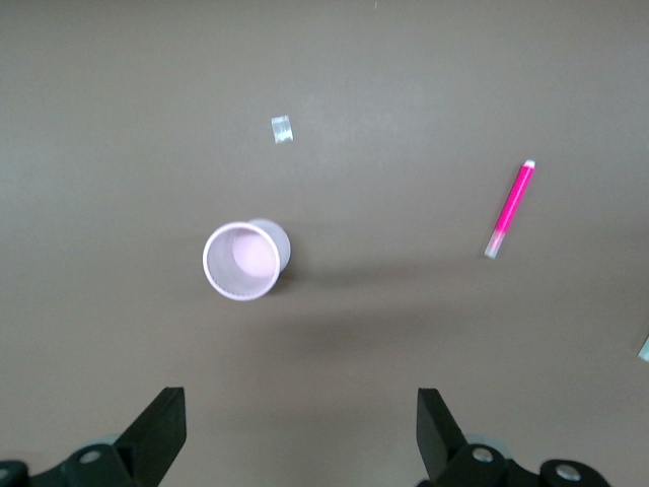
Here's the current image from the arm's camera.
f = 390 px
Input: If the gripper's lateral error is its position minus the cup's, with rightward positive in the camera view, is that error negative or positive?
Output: Positive
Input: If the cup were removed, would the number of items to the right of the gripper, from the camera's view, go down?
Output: No
